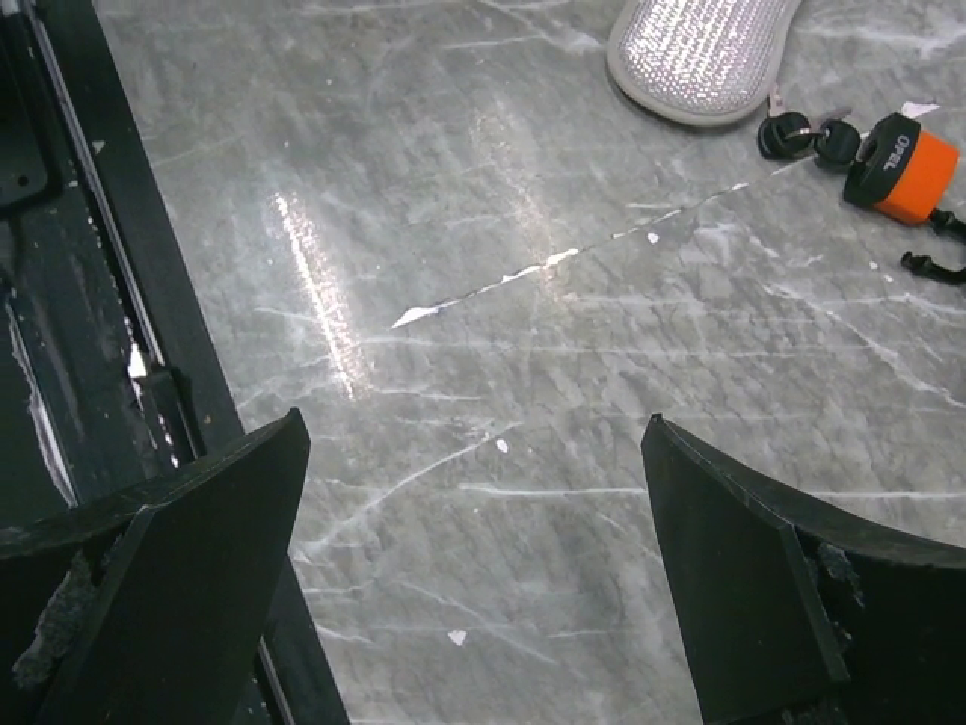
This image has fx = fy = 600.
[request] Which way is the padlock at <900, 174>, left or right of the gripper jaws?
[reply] right
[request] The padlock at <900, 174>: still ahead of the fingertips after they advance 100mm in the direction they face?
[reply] Yes.
